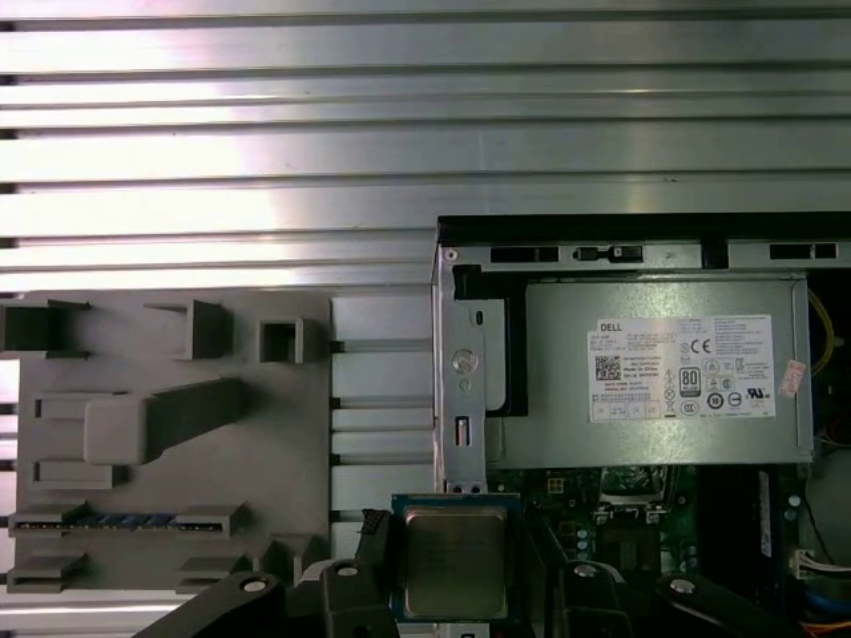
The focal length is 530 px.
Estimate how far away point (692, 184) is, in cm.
37.8
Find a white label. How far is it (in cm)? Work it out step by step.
Location: (708, 366)
Opposite edges: (590, 370), (773, 365)
Span in pixels = √((773 - 590)² + (370 - 365)²) = 183 px
Physical span ≈ 7.7 cm
Distance from the camera = focal length · physical span / span in pixels = 530 · 7.7 / 183 = 22.3 cm
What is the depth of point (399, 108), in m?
0.381
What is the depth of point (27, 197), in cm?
38.1
